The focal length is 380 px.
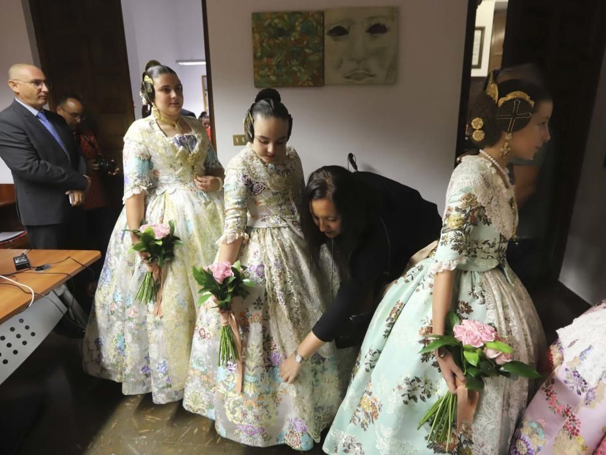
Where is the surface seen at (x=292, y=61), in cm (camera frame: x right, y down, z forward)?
(-7, -109, 246)

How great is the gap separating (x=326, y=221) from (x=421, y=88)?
1.75 meters

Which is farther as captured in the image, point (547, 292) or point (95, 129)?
point (95, 129)

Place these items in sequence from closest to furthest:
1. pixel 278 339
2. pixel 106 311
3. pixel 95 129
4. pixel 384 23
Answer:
1. pixel 278 339
2. pixel 106 311
3. pixel 384 23
4. pixel 95 129

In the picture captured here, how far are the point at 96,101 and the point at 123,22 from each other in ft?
2.26

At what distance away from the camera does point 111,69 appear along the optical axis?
3079mm

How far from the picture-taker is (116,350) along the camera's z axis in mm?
1856

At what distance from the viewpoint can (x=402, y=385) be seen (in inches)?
43.9

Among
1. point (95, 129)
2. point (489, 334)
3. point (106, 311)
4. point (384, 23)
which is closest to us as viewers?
point (489, 334)

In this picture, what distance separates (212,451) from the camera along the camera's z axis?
61.2 inches

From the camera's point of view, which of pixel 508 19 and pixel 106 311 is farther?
pixel 508 19

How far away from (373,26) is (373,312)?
1.88m

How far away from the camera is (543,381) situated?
111 centimetres

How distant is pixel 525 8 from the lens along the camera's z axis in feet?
7.83

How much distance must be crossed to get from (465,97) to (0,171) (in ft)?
12.1

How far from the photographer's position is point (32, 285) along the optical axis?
1.51m

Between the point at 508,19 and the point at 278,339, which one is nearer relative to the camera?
the point at 278,339

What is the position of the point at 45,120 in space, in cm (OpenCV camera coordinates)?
(-151, -63, 219)

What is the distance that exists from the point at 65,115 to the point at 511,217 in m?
2.91

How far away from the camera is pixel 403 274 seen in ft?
4.32

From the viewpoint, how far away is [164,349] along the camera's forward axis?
1671mm

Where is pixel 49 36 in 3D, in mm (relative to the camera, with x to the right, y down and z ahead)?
(-2002, -1511, 2956)

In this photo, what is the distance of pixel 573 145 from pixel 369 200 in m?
2.06
